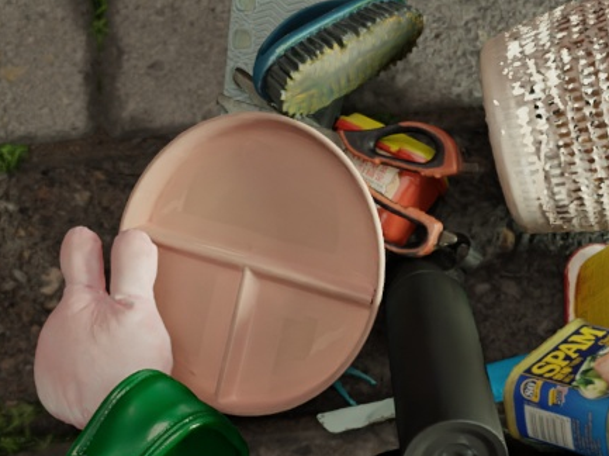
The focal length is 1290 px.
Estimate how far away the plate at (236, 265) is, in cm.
98.4
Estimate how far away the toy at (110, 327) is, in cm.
99.4
